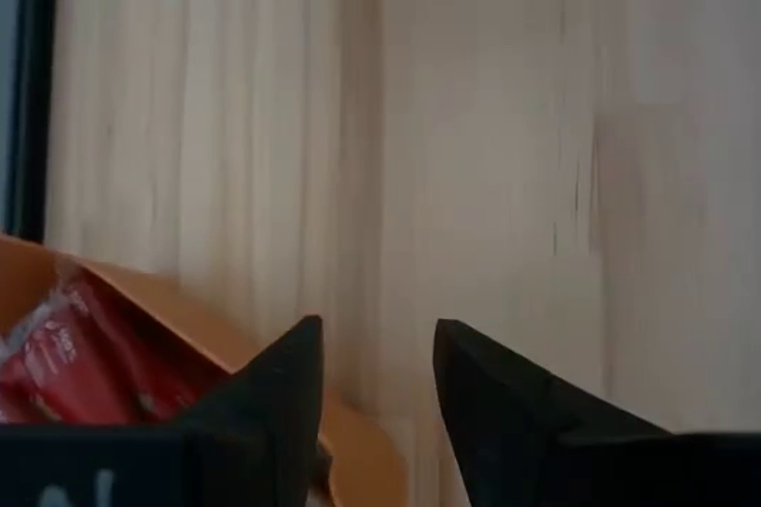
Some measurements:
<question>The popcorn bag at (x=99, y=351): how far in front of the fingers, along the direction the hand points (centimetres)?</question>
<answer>9.5</answer>
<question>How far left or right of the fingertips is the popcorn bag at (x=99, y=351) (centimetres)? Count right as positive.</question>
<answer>-12.8</answer>
